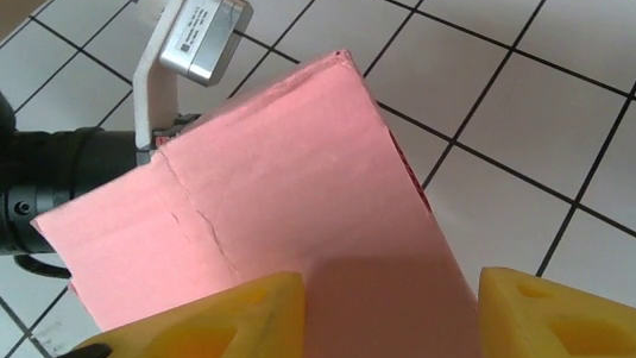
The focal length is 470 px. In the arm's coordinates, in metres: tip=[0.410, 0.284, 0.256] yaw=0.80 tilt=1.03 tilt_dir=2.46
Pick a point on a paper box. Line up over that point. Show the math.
Paper box: pixel (285, 176)
Where the gripper would land: (390, 295)
Gap right in the picture ≈ -0.017 m
Gap up in the picture ≈ 0.019 m
Picture right, in the arm's axes = (cos(yaw), sin(yaw)) = (cos(0.80), sin(0.80)) = (0.697, 0.717)
Picture up, in the arm's axes = (-sin(yaw), cos(yaw)) = (-0.717, 0.697)
Move = gap right * picture right + gap up * picture up = -0.017 * (0.697, 0.717) + 0.019 * (-0.717, 0.697) = (-0.025, 0.001) m
Target = tip + move = (0.410, 0.284) + (-0.025, 0.001) = (0.385, 0.285) m
Length of the move = sqrt((-0.025)^2 + 0.001^2) = 0.025 m
Lined up to begin with (within 0.02 m)? 0.025 >= 0.02, so no
